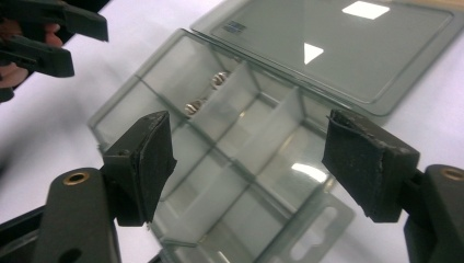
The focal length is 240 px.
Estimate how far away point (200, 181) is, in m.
0.194
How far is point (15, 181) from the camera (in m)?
0.301
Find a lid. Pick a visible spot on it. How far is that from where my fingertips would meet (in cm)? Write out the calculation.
Where the fingertips would meet: at (250, 145), depth ≈ 11.2 cm
Lid: at (357, 48), depth ≈ 19.5 cm
Ahead = object depth - fingertip depth = 19.5 - 11.2 = 8.3 cm
Right of the fingertips ≈ 9.5 cm
Down from the fingertips ≈ -7.4 cm
Straight-line distance = sqrt(ahead^2 + right^2 + down^2) = sqrt(8.3^2 + 9.5^2 + (-7.4)^2) = 14.6 cm
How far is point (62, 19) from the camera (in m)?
0.230
